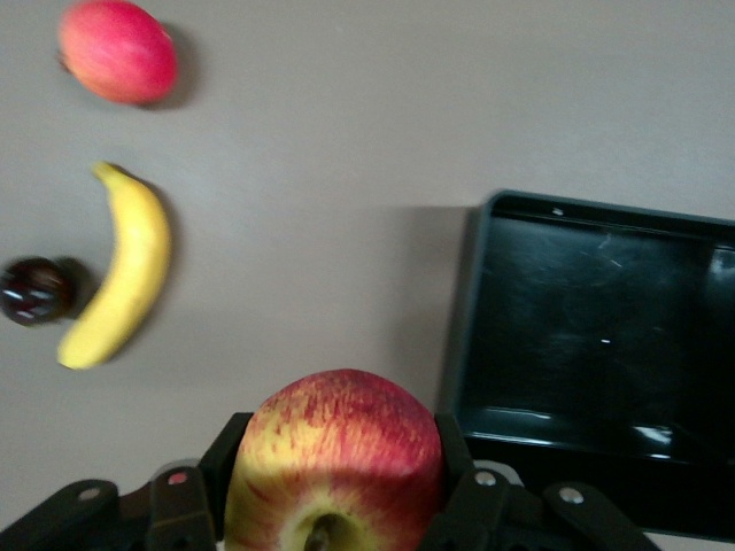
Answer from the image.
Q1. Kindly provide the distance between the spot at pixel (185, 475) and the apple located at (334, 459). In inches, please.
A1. 1.5 in.

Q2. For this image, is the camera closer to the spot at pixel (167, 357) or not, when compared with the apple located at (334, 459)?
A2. No.

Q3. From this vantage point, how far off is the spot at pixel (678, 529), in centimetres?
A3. 34.1 cm.

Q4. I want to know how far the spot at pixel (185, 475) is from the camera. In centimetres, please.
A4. 11.4 cm.

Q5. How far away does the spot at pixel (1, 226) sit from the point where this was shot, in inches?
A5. 16.2 in.

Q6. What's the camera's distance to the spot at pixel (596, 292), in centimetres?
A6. 41.2 cm.

